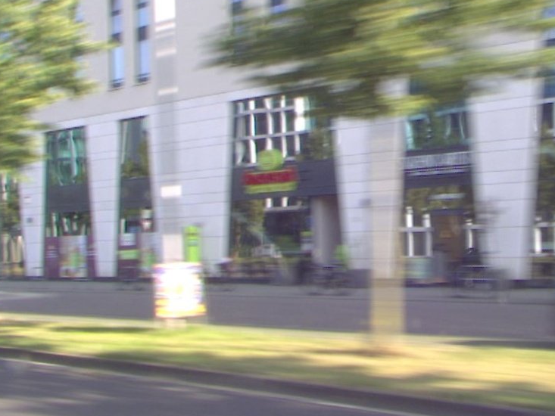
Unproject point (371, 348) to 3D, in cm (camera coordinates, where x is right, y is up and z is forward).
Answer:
(127, -181, 984)

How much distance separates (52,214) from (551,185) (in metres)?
24.0

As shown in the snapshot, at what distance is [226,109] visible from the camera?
30.0 meters

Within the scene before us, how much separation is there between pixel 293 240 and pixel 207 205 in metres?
4.42

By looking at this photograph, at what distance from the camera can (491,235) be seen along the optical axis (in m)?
22.1

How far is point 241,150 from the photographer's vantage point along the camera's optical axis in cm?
2960

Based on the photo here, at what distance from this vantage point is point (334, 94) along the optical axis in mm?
10459

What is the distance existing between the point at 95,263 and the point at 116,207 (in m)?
2.91

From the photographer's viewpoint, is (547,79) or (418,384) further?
(547,79)

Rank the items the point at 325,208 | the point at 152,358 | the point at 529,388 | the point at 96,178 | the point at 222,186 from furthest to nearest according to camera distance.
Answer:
the point at 96,178
the point at 222,186
the point at 325,208
the point at 152,358
the point at 529,388

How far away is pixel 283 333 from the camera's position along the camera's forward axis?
1346cm

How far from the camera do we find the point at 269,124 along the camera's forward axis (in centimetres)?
2852

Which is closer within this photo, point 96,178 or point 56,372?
point 56,372

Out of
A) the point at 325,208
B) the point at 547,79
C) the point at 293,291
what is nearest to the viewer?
the point at 547,79

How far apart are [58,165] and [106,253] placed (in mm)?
5409

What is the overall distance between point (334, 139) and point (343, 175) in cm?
139

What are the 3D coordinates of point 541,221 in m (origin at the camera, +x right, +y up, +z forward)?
(8.84, -0.42, 23.90)

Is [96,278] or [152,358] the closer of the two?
[152,358]

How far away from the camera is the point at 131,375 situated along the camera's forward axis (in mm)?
10257

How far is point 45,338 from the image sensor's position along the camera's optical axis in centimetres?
1280

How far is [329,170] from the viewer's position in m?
26.7

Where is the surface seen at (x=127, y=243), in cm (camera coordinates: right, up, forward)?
(-643, -151, 3394)

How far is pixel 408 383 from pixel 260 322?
28.3 ft
